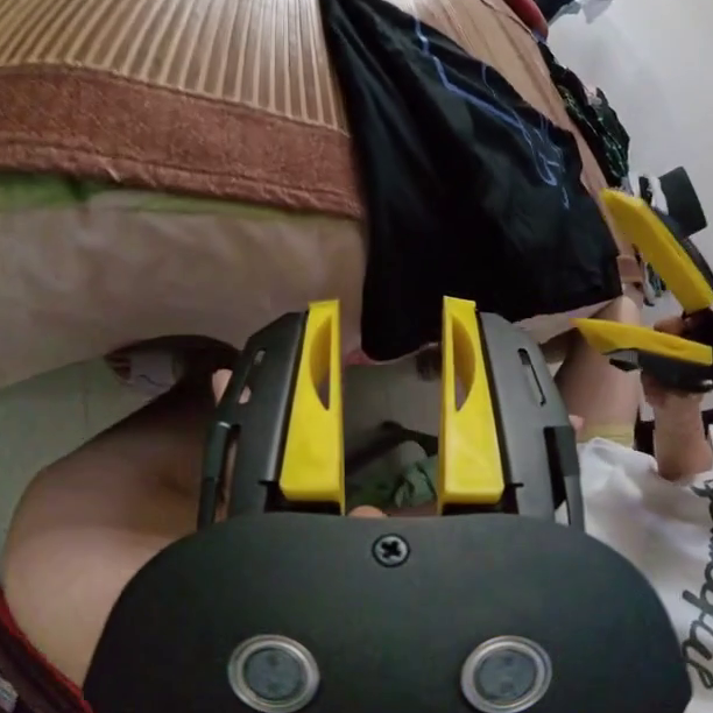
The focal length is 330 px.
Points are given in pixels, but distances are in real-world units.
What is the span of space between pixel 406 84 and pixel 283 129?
171 millimetres

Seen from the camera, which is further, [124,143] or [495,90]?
[495,90]

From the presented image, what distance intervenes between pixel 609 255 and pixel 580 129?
0.740 metres

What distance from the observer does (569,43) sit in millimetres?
2272

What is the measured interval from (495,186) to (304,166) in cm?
20.6

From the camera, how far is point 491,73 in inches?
15.99

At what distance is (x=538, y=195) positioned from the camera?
0.380 m

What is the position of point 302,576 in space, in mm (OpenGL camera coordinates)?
(-10, -38, -50)

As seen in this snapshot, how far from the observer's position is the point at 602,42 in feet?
6.375

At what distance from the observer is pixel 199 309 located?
22.3cm

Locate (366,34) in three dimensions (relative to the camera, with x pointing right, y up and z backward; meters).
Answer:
(0.001, 0.342, -0.244)

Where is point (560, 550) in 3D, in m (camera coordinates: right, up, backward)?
(0.036, -0.037, -0.048)

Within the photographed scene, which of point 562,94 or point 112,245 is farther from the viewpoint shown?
point 562,94

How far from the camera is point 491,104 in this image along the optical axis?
36.0 centimetres

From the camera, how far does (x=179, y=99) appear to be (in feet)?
0.475

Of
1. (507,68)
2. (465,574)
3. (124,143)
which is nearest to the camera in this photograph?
(465,574)

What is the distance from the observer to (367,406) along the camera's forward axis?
102.5 cm

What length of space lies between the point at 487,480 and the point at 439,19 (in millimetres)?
801

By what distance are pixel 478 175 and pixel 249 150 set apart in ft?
0.672

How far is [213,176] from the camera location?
158mm

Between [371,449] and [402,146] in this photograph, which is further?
[371,449]

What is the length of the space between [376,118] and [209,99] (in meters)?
0.136

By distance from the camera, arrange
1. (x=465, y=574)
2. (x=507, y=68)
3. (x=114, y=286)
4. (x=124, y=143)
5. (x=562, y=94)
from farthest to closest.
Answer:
(x=562, y=94) > (x=507, y=68) > (x=114, y=286) > (x=124, y=143) > (x=465, y=574)
